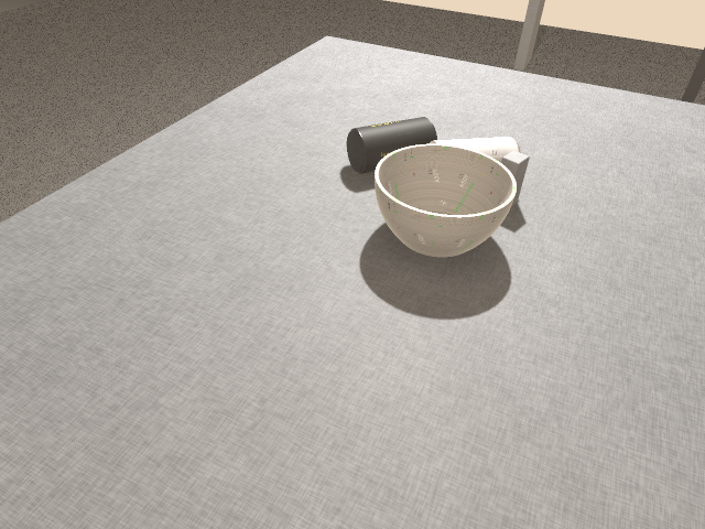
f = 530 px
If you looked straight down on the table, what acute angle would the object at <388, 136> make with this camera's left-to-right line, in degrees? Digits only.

23

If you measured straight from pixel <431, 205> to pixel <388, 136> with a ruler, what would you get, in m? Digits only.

0.12

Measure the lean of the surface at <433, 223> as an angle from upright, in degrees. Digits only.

5

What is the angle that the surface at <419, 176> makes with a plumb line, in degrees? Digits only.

21

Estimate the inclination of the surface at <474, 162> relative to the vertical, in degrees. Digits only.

6

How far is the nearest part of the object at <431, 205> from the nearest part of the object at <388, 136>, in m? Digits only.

0.07

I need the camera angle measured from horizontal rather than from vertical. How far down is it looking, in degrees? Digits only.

40

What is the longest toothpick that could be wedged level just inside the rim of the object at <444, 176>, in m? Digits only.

0.16

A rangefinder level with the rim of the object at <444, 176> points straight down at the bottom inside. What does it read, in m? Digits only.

0.08

